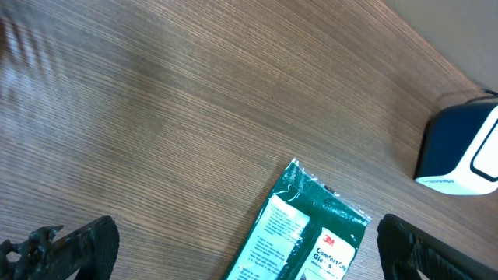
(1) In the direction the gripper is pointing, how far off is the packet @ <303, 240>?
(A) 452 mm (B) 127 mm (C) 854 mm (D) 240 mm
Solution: (B) 127 mm
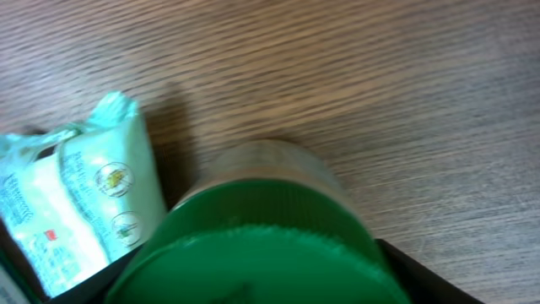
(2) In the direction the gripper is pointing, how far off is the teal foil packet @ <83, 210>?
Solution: 14 mm
